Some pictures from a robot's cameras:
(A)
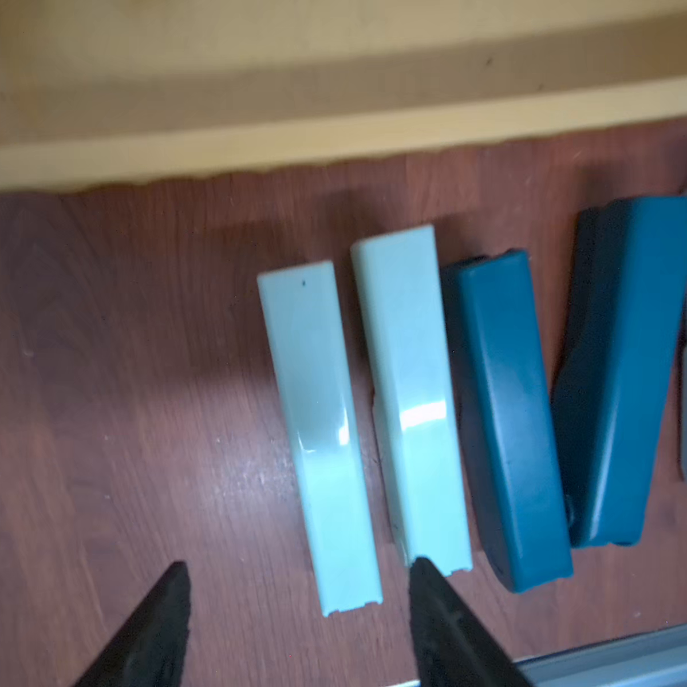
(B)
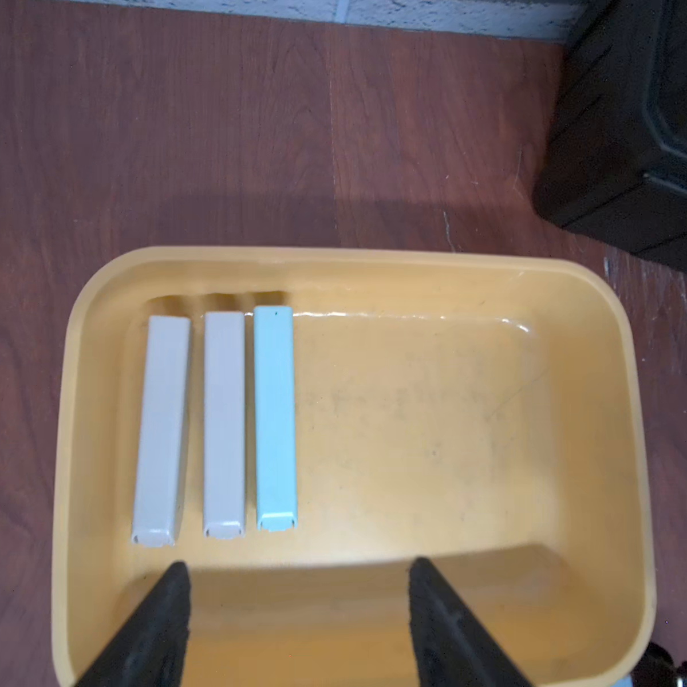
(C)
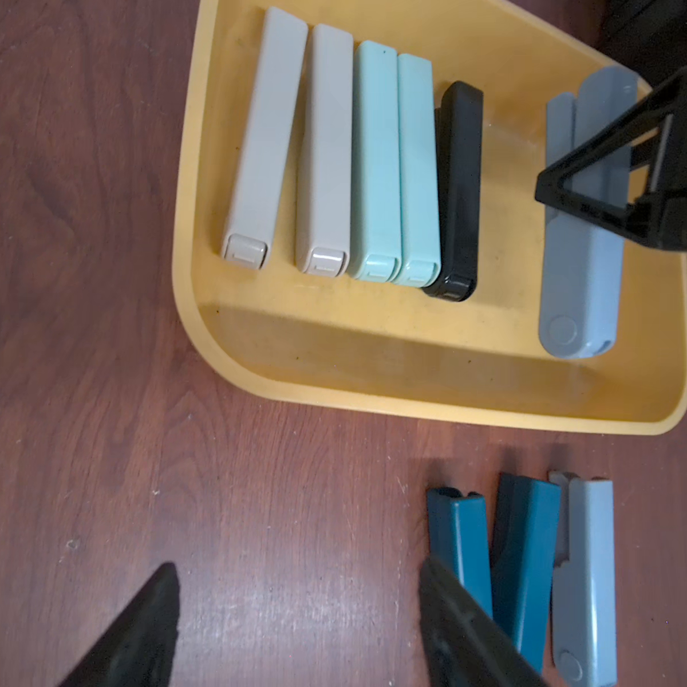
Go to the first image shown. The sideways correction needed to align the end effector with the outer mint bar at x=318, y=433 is 5 millimeters to the right.
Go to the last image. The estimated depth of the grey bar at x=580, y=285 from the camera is 211 millimeters.
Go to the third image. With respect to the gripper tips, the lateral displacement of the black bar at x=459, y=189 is 103 millimeters to the right.
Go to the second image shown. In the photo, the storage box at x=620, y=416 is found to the right of the gripper.
